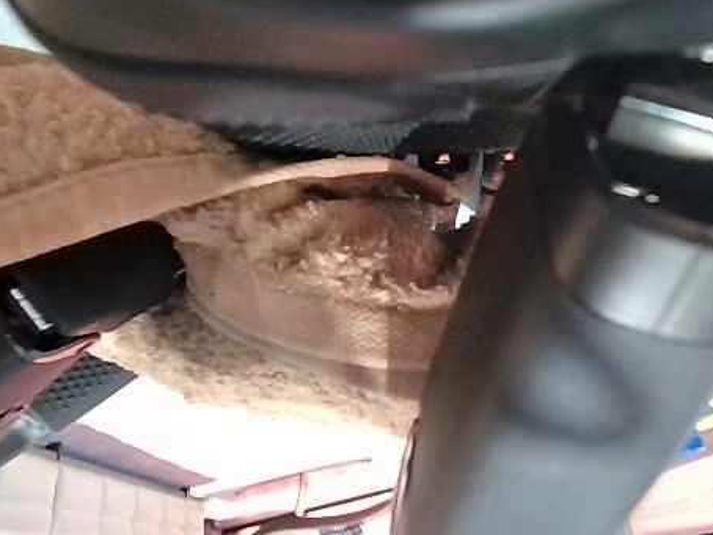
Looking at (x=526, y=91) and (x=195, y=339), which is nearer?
(x=526, y=91)

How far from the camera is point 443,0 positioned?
4.7 cm

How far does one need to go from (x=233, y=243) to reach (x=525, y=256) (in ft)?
0.156

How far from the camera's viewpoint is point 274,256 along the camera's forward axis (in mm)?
79

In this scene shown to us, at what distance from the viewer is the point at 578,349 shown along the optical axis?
2.19 inches

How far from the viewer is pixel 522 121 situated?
0.208 ft

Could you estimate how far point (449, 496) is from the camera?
0.078m

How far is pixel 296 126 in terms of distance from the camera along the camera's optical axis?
68 mm

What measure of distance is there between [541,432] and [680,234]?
0.103 feet

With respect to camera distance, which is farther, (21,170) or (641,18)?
(21,170)

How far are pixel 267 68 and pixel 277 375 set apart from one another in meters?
0.060

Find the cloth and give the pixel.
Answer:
(264,276)

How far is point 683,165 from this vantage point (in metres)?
0.052

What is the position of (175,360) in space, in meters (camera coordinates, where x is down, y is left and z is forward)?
(0.021, 0.040, 0.109)

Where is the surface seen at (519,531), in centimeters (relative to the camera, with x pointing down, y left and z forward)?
(4.3, -2.6, 7.5)

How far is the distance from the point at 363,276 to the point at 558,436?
0.036 m

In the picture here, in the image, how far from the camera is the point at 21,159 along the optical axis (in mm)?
83
